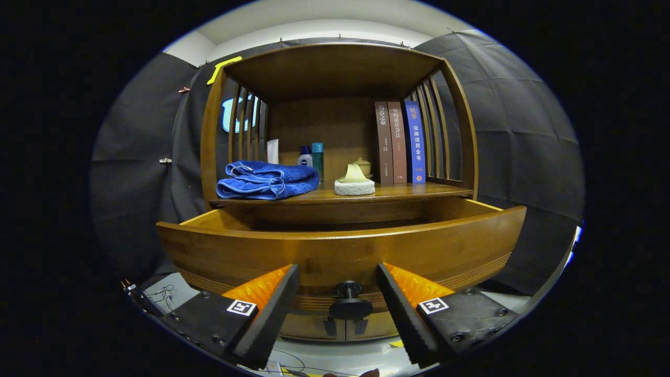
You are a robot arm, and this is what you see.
estimated depth of the spot at (380, 181)	460mm.
farther target (the spot at (376, 111), the spot at (363, 111))	The spot at (363, 111).
extra depth of the spot at (289, 171) over the spot at (342, 263)	177mm.
